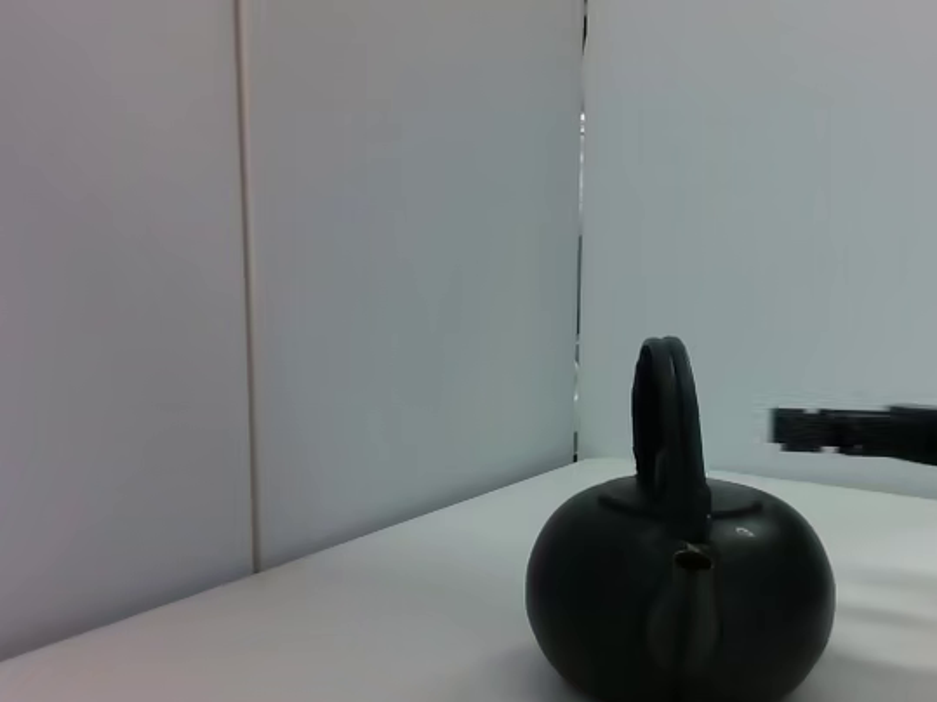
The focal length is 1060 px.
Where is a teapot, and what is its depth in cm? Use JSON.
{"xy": [682, 600], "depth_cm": 40.4}
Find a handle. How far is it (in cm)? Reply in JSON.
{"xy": [670, 419], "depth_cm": 41.2}
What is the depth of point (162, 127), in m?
0.55
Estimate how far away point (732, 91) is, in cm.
87.4
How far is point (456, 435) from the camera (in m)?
0.81
